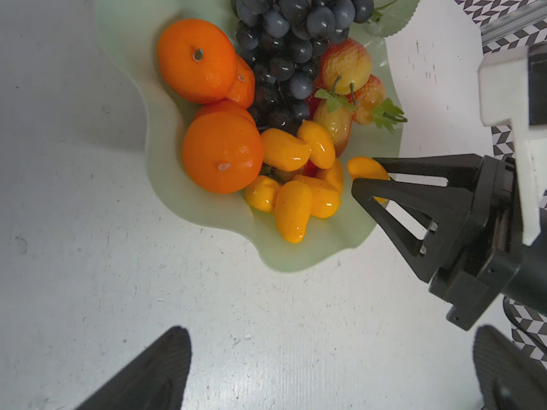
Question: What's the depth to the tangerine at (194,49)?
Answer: approximately 6.0 inches

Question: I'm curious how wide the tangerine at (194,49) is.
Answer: approximately 1.6 inches

